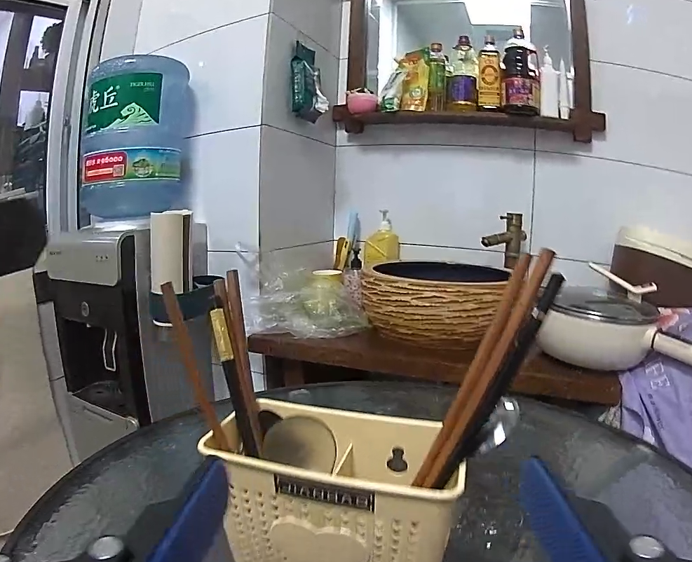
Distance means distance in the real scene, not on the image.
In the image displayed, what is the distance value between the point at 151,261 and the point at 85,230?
0.793 feet

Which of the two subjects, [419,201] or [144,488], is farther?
[419,201]

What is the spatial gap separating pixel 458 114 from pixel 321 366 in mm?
735

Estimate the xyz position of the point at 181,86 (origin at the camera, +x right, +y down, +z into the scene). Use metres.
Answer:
(-0.399, -0.482, 0.924)

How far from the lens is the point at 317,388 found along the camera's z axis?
679 millimetres

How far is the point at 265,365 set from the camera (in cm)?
102.7

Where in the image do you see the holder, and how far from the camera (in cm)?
[346, 520], 19.3 cm

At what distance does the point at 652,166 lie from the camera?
953 mm

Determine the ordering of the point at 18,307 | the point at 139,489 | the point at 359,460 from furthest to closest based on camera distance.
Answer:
the point at 18,307
the point at 139,489
the point at 359,460

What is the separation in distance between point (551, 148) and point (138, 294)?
1.10 meters

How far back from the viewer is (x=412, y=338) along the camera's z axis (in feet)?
2.85

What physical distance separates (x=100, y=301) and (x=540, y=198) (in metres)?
1.13

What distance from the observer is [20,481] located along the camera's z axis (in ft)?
2.62

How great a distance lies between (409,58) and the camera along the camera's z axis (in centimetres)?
110.7

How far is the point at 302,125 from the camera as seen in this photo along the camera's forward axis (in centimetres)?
111.6

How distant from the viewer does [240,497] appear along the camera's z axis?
0.694 feet

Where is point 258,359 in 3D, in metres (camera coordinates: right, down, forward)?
(-0.218, 0.191, 1.040)

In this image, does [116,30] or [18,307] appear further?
[116,30]
